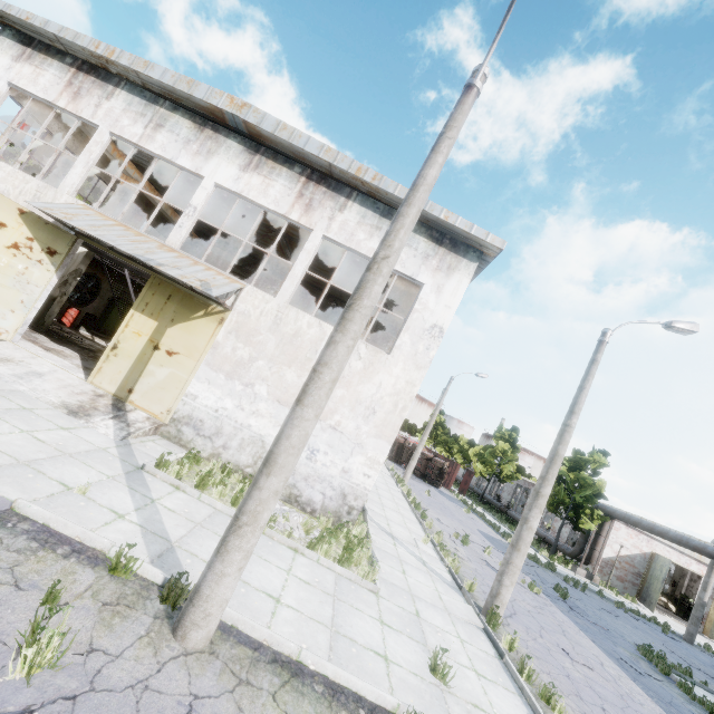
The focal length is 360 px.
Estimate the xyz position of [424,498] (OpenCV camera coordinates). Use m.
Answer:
(4.79, 10.02, 25.36)

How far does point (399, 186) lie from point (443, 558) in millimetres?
12699

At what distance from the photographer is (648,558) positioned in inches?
1104

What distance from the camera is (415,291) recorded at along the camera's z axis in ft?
58.6

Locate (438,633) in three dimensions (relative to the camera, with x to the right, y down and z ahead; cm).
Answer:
(173, 583, 754)

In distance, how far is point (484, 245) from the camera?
1151 cm

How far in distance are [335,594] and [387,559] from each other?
143 inches

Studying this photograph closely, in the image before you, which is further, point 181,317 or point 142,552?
point 181,317

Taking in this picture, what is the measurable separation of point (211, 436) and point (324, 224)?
7.65m

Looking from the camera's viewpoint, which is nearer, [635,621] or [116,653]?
[116,653]

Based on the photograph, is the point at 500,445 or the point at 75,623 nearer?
the point at 75,623

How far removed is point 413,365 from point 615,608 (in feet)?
68.9

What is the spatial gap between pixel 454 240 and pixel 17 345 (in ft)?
46.9

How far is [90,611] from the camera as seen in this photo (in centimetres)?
397

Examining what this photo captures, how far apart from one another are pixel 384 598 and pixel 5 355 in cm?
1224

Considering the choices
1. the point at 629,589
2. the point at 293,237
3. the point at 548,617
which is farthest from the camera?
the point at 629,589

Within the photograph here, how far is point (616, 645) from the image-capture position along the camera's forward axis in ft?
43.2

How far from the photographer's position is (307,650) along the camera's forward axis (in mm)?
4926

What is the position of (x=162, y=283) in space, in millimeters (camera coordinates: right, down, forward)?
(-6246, -2344, 11453)

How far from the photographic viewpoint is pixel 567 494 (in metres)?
28.0

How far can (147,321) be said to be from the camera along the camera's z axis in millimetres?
11273

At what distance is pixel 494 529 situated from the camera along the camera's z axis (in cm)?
2723

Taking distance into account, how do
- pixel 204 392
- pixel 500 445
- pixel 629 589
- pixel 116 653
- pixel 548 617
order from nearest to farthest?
1. pixel 116 653
2. pixel 204 392
3. pixel 548 617
4. pixel 629 589
5. pixel 500 445
